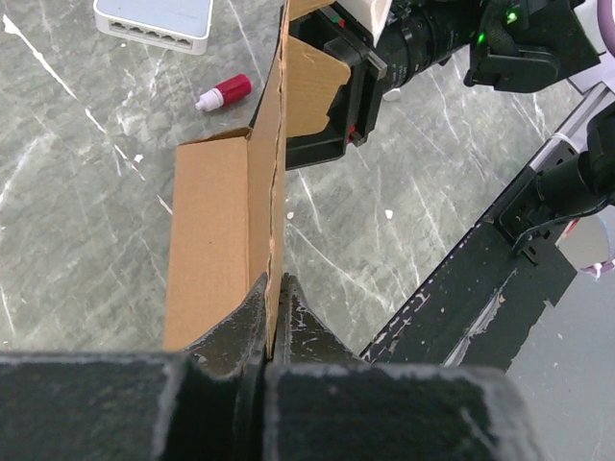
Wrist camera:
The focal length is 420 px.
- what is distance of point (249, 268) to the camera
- 24.3 centimeters
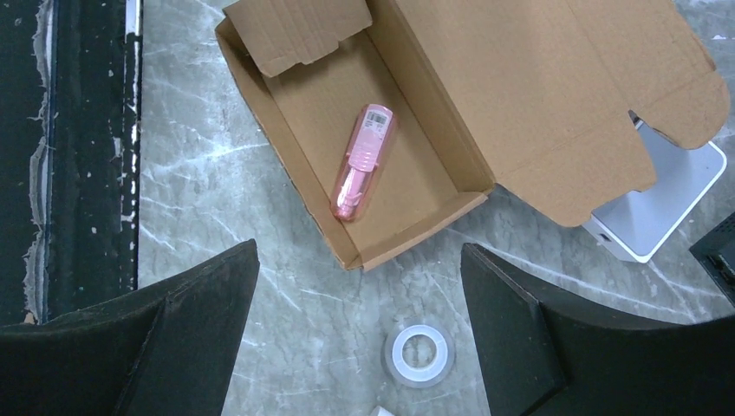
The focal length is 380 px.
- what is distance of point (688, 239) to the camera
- 28.8 centimeters
